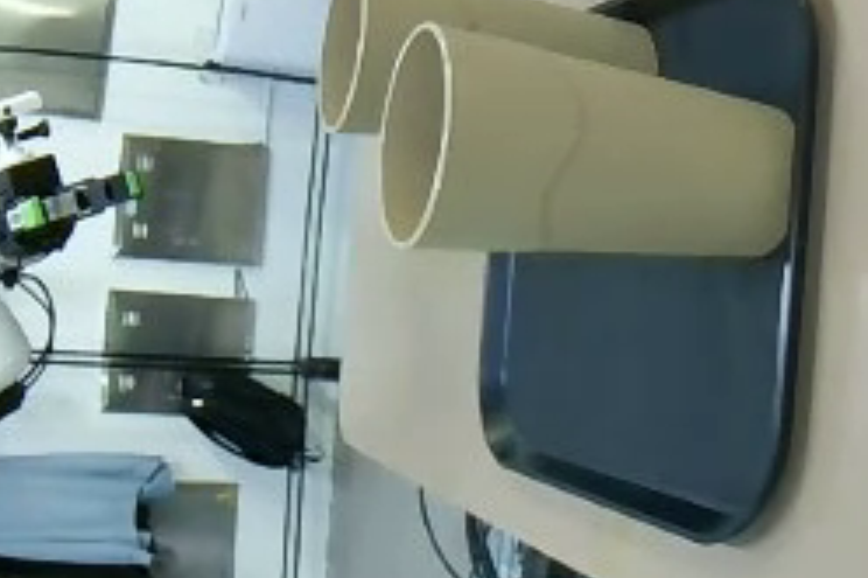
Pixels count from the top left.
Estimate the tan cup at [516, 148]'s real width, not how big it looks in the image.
7.1 cm.
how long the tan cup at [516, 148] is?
16.6 cm.
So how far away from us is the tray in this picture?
63.5 cm.
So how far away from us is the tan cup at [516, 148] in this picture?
44.6 cm.
